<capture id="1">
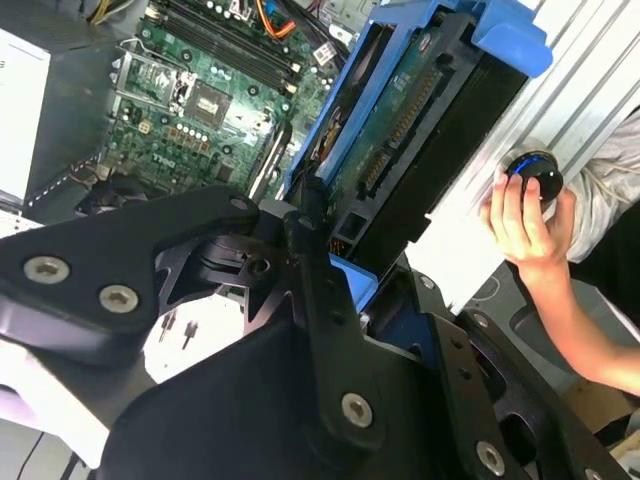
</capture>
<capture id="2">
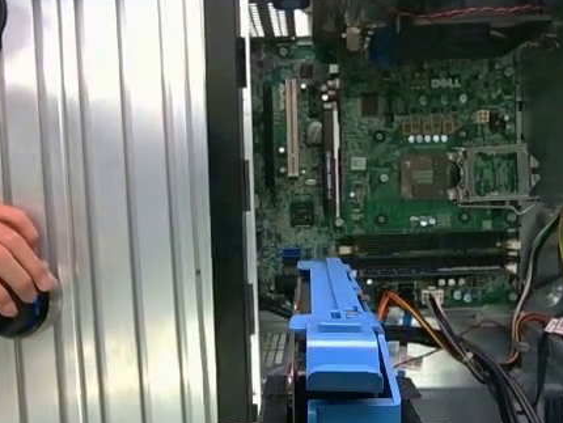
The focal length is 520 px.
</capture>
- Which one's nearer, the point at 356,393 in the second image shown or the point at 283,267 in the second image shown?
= point at 356,393 in the second image shown
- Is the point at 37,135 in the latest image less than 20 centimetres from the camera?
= no
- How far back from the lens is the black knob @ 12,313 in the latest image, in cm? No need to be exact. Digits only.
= 45
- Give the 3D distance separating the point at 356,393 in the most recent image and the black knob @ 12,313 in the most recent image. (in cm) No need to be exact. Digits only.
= 41
